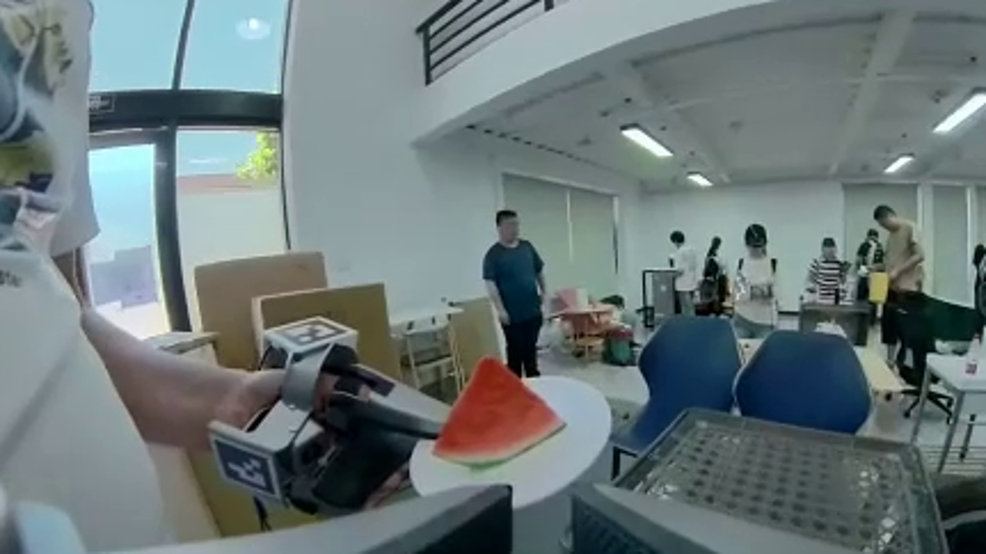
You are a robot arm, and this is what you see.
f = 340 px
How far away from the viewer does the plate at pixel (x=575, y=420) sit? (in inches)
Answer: About 10 inches
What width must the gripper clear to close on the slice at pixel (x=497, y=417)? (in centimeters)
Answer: About 6 centimeters
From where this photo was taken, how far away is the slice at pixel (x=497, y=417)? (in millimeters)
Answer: About 224 millimeters
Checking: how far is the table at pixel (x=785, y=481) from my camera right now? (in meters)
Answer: About 0.58 meters
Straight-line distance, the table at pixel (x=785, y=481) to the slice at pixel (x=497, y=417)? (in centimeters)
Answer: About 69 centimeters
